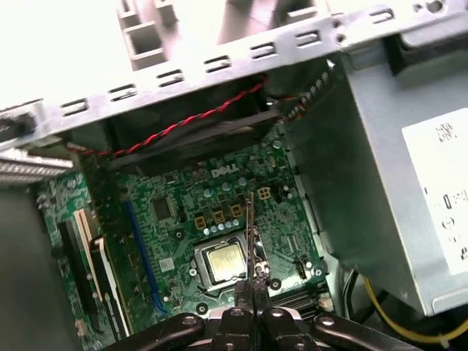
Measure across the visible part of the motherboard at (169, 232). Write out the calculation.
True size ≈ 24.9 cm
Endpoints: (58, 261), (304, 198)
Size in the image = √((304 − 58)² + (261 − 198)²) = 254 px
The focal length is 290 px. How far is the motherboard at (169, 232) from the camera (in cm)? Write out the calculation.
Depth = focal length × true size / size in the image = 290 × 24.9 / 254 = 28.4 cm
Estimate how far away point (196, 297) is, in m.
0.281
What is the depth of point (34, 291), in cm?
24.3
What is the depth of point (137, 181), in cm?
28.3
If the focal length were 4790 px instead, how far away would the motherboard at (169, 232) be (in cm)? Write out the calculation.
Depth = focal length × true size / size in the image = 4790 × 24.9 / 254 = 469.6 cm
